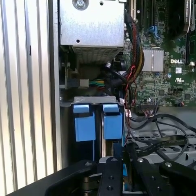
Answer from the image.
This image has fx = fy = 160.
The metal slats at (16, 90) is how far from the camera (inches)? 12.2 inches
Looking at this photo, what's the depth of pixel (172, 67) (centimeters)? 31.3 centimeters
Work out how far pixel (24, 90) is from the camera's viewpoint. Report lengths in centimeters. 31.1 centimeters
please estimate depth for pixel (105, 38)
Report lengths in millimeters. 157 millimeters
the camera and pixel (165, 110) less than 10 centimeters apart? no
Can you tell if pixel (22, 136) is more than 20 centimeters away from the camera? yes
